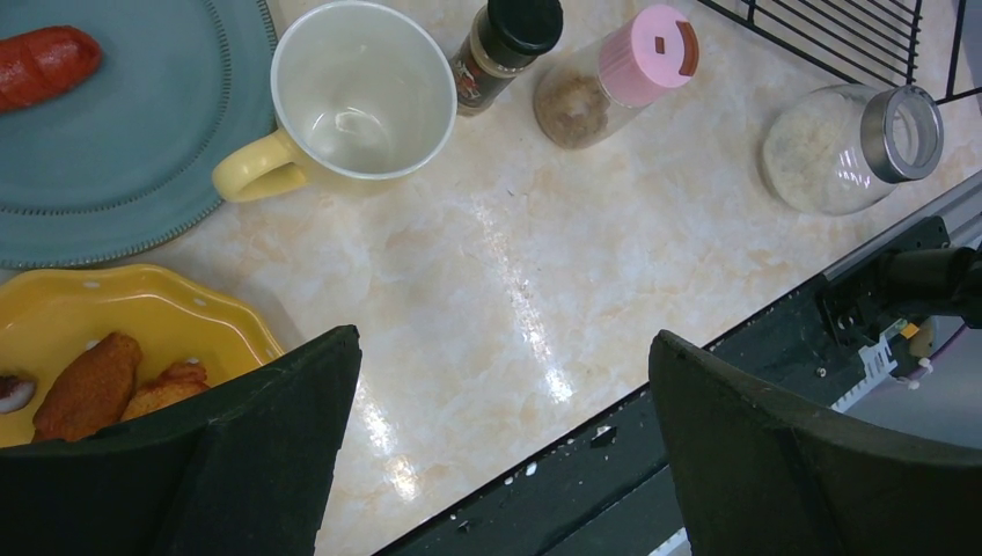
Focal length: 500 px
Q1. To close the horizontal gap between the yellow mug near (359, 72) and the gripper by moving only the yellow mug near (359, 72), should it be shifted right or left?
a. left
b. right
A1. b. right

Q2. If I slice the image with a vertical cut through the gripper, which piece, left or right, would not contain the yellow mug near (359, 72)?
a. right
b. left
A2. a. right

